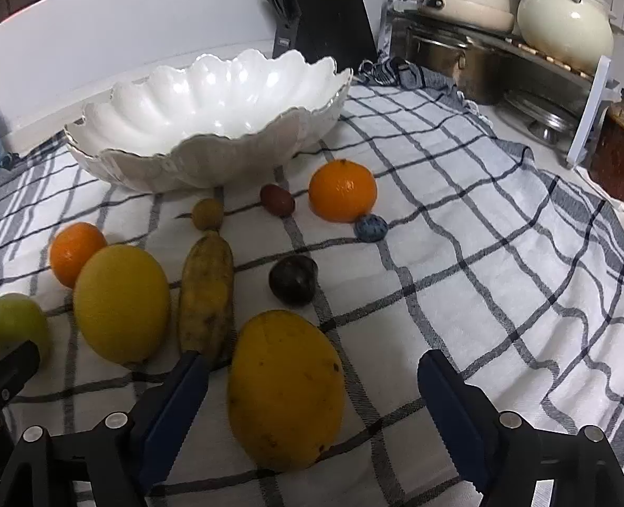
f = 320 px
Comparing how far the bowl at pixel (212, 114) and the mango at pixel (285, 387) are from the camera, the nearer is the mango.
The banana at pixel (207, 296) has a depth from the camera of 6.1 inches.
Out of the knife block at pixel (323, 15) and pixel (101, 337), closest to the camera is pixel (101, 337).
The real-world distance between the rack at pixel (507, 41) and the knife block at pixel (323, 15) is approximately 10.9 inches.
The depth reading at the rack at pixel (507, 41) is 13.2 inches.
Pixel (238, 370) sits 4.9 inches from the camera.
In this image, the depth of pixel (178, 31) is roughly 16.1 inches.
